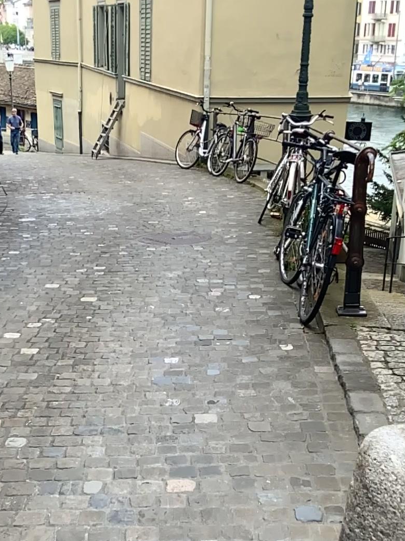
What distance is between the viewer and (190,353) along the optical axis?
14.3 feet

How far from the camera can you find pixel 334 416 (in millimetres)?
3512

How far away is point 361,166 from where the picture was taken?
4.80 meters

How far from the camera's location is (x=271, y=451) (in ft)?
10.4

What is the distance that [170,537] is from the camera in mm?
2569

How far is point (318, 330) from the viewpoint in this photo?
4678mm

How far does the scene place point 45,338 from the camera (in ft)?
15.3

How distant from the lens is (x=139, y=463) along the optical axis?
10.1 feet

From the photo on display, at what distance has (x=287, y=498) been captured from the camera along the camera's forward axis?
2.81 m
